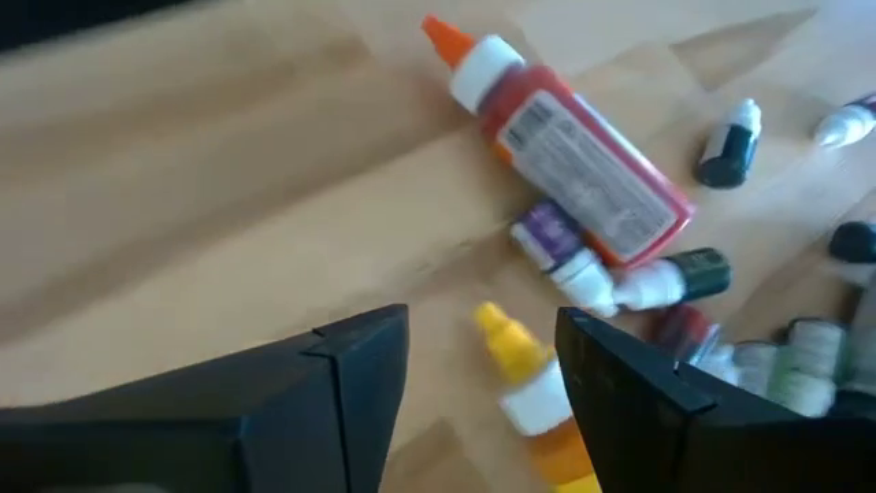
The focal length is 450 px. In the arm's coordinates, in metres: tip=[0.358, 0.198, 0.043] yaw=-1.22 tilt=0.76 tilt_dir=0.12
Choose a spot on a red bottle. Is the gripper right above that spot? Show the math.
Red bottle: at (564, 148)
Where the gripper would land: (449, 349)
Offset right in the image ≈ 0.036 m
Offset up in the image ≈ 0.066 m
Image right, in the arm's axes = (cos(yaw), sin(yaw)) = (cos(-1.22), sin(-1.22)) = (0.344, -0.939)
Image up, in the arm's axes = (-sin(yaw), cos(yaw)) = (0.939, 0.344)
Move = offset right · image right + offset up · image up = 0.036 · (0.344, -0.939) + 0.066 · (0.939, 0.344) = (0.074, -0.011) m
Target = tip + move = (0.358, 0.198) + (0.074, -0.011) = (0.432, 0.187) m
Length of the move = √(0.074² + (-0.011)²) = 0.075 m
Lined up (within 0.02 m)? 0.075 ≥ 0.02, so no
